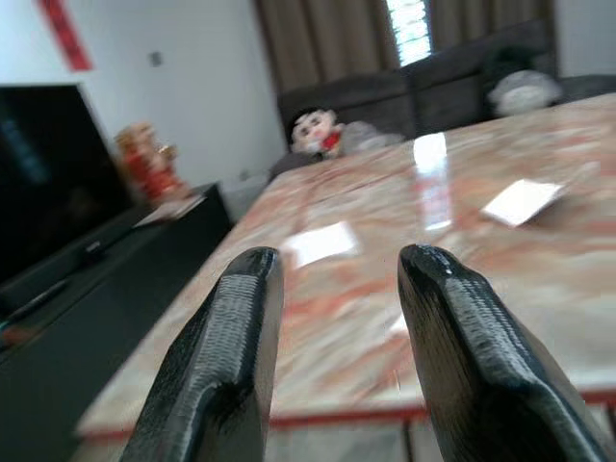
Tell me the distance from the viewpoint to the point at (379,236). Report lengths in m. 0.529
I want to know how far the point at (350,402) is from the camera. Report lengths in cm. 28.2
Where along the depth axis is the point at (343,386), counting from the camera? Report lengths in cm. 29.9
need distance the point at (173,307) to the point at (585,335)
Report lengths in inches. 16.8
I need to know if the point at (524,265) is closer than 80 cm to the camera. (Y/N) Y.
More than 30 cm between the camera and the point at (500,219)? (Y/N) Y.
